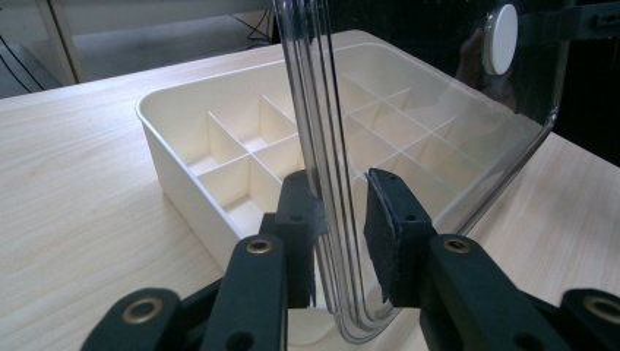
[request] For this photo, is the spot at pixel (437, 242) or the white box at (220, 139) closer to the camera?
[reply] spot at pixel (437, 242)
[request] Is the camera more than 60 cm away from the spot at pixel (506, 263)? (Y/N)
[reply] N
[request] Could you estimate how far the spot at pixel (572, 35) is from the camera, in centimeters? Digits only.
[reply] 23.8
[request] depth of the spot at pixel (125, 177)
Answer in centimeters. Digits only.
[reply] 26.4
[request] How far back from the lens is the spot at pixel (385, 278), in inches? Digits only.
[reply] 3.4
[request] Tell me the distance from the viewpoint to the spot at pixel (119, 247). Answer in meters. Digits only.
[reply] 0.221
